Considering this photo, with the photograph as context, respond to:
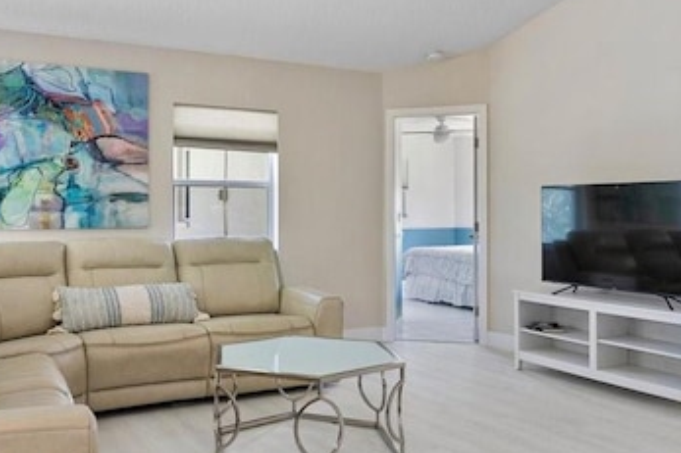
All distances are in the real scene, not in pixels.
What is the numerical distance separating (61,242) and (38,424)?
2867 millimetres

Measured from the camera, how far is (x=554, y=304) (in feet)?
15.6

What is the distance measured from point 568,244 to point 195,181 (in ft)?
9.53

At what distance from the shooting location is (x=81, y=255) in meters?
4.18

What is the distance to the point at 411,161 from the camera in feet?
32.7

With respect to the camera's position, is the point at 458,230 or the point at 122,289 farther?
the point at 458,230

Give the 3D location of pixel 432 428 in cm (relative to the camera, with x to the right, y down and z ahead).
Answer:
(49, 110, 355)

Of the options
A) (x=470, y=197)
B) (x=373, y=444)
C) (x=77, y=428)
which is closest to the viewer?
(x=77, y=428)

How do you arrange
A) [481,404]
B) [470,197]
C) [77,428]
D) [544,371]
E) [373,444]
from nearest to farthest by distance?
[77,428] < [373,444] < [481,404] < [544,371] < [470,197]

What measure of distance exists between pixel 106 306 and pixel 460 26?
3.40m

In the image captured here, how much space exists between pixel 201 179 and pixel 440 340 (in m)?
2.60

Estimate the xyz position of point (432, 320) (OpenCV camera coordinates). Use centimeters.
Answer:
(96, 99, 682)

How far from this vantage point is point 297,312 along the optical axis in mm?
4470

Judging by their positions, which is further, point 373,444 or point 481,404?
point 481,404

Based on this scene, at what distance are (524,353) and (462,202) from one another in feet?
18.3

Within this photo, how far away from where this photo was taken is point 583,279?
4.63 metres

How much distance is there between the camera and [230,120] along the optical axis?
5226mm

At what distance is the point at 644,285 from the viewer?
4.24 metres

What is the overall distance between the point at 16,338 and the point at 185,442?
4.33 feet

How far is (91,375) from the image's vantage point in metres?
3.55

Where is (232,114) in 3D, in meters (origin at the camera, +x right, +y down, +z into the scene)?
(-0.92, -0.94, 5.24)

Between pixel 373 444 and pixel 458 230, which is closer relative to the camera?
pixel 373 444

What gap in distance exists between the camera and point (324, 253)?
5696mm
